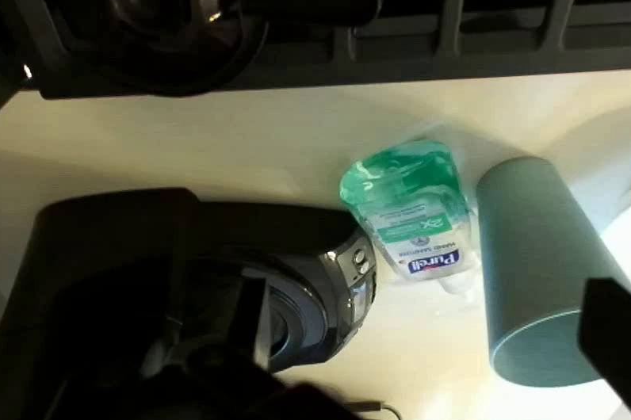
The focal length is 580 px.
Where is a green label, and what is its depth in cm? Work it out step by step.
Position in the image: (434, 224)
Edge pixels: (380, 237), (447, 221)
Apparent size = √((447 − 380)² + (237 − 221)²) = 69 px
Actual size ≈ 4.4 cm
Distance = focal length × actual size ÷ apparent size = 580 × 4.4 ÷ 69 = 37.0 cm
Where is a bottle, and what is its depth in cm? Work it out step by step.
Position in the image: (402, 196)
Edge pixels: (372, 237), (466, 206)
Apparent size = √((466 − 372)² + (237 − 206)²) = 99 px
Actual size ≈ 6.3 cm
Distance = focal length × actual size ÷ apparent size = 580 × 6.3 ÷ 99 = 36.9 cm
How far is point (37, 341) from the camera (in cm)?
34.3
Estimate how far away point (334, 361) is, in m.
0.58
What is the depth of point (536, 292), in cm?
30.4
